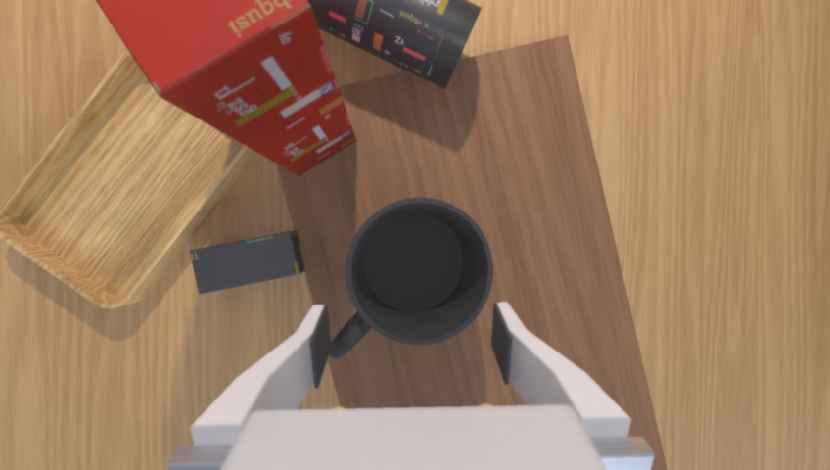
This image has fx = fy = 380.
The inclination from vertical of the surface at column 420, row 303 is 90°.
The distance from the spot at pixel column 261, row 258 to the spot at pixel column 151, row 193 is 10 cm.
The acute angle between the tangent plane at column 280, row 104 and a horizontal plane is 90°.
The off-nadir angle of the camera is 4°.
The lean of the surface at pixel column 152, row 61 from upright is 90°.
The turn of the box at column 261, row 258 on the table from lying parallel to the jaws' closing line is 10°.
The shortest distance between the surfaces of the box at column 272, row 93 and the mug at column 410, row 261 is 6 cm.
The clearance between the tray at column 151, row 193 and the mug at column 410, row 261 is 10 cm.
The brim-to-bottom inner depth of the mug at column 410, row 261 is 6 cm.
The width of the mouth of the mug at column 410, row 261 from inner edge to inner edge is 8 cm.
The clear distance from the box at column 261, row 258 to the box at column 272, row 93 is 4 cm.
